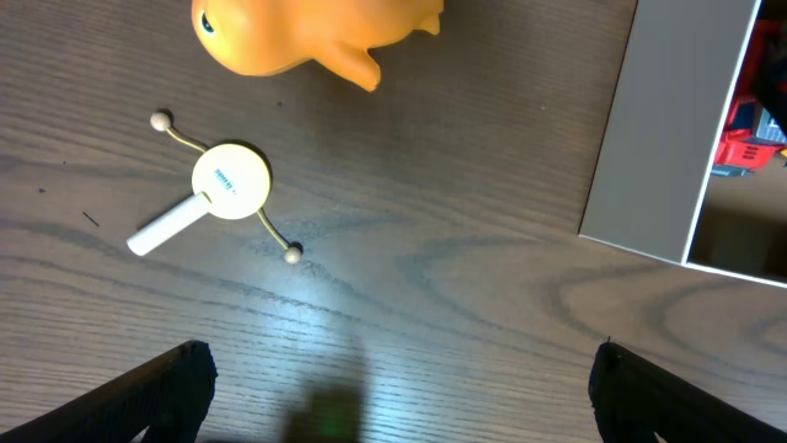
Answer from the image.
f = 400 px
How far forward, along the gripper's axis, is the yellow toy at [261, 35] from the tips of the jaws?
around 16.1 cm
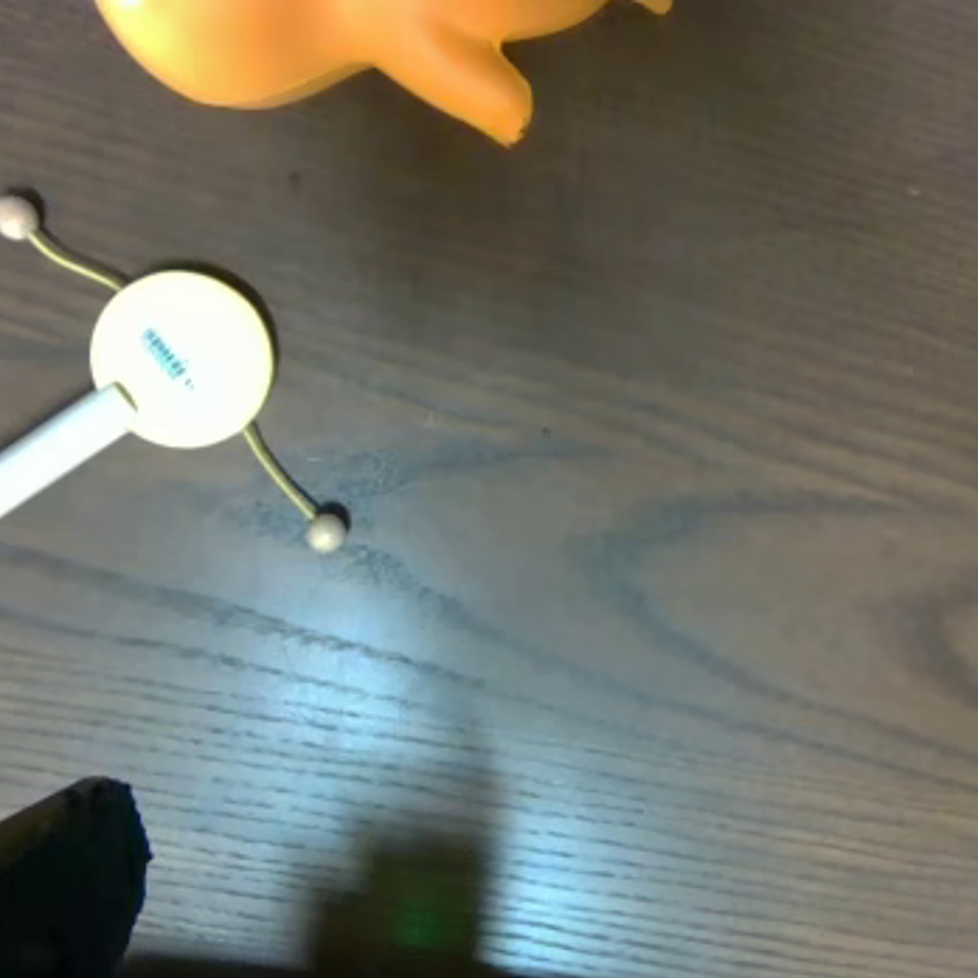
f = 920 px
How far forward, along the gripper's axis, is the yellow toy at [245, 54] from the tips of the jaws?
around 16.4 cm
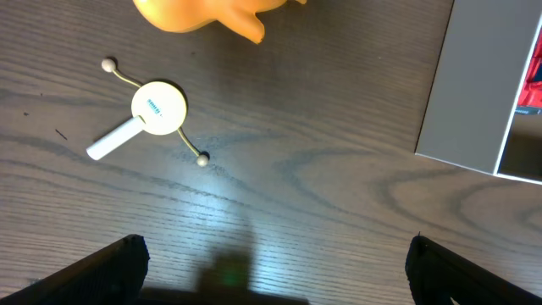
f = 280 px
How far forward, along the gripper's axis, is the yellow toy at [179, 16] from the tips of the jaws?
around 16.4 cm
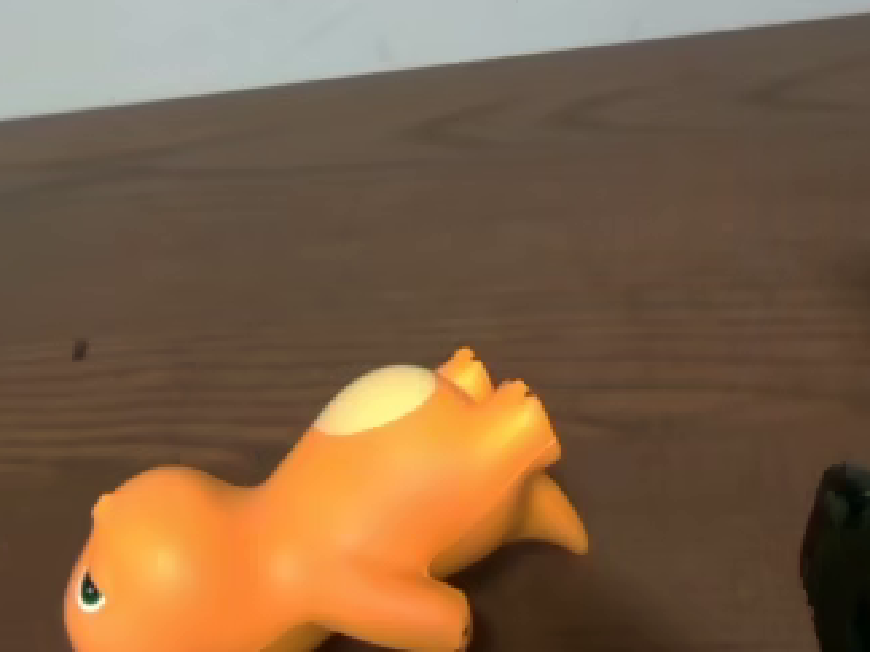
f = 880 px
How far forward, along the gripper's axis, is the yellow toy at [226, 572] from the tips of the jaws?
around 8.3 cm
